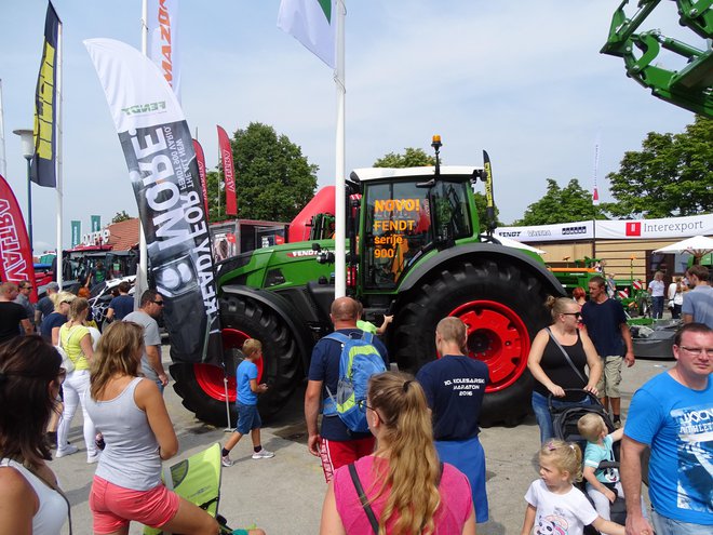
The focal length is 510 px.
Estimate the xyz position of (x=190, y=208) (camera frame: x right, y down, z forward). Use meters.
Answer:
(-1.56, -0.56, 4.79)

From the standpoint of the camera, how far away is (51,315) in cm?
561

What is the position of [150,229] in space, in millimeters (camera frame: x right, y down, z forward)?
(-1911, -351, 4715)

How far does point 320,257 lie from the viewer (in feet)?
19.1

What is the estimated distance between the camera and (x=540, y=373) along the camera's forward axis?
3502 millimetres

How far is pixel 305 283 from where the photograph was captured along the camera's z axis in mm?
6027

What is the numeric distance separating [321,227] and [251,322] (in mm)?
2124

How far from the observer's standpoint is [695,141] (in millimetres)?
23516

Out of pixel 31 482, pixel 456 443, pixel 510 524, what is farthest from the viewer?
pixel 510 524

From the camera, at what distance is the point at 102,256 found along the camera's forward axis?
16438 millimetres

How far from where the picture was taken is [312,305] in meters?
5.82

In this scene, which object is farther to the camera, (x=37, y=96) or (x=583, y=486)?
(x=37, y=96)

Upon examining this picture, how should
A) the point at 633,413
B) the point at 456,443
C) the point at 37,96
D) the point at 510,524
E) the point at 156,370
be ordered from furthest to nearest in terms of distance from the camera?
the point at 37,96 > the point at 156,370 > the point at 510,524 > the point at 456,443 > the point at 633,413

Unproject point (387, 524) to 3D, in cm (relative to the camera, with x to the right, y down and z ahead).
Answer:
(8, 67, 132)

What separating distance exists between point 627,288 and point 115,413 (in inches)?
639

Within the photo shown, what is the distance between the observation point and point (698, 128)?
2347 cm

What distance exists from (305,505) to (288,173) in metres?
26.0

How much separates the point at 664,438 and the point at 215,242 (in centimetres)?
1596

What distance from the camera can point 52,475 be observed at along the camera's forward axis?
59.4 inches

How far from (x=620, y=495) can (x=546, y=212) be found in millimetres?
31289

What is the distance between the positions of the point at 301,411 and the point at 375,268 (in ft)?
6.19

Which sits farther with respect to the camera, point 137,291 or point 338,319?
point 137,291

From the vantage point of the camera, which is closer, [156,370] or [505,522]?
[505,522]
